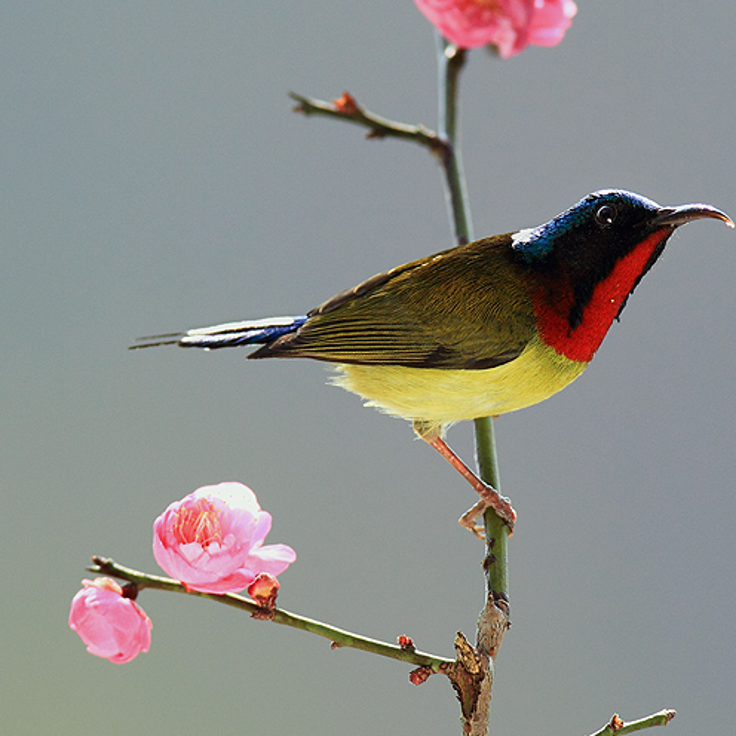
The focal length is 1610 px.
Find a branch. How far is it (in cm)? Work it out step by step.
Pixel: (285, 618)
Edge pixels: (92, 561), (451, 668)
Apparent span = sqrt((451 - 92)^2 + (668 - 561)^2) = 375 px
Real span ≈ 5.3 cm
Distance = focal length * real span / apparent span = 1610 * 5.3 / 375 = 22.8 cm
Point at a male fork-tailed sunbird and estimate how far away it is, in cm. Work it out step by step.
Pixel: (475, 321)
Edge pixels: (132, 347), (729, 223)
Apparent span = sqrt((729 - 132)^2 + (347 - 223)^2) = 610 px
Real span ≈ 10.2 cm
Distance = focal length * real span / apparent span = 1610 * 10.2 / 610 = 26.9 cm
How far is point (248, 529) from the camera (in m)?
0.228
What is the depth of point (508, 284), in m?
0.270
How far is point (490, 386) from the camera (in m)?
0.268
